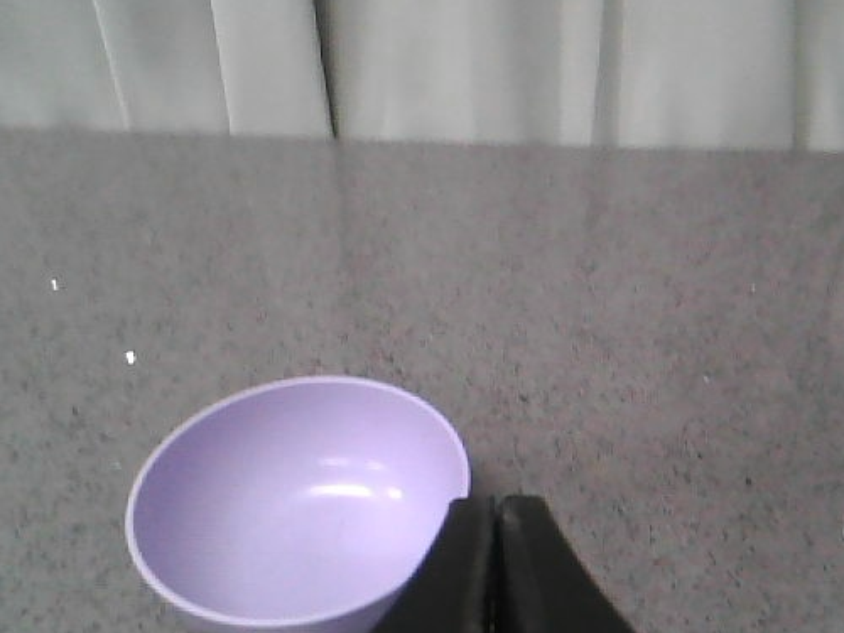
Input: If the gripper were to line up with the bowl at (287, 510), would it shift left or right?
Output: left
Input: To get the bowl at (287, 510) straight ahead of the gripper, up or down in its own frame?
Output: down
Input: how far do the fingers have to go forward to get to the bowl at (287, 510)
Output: ~23 cm
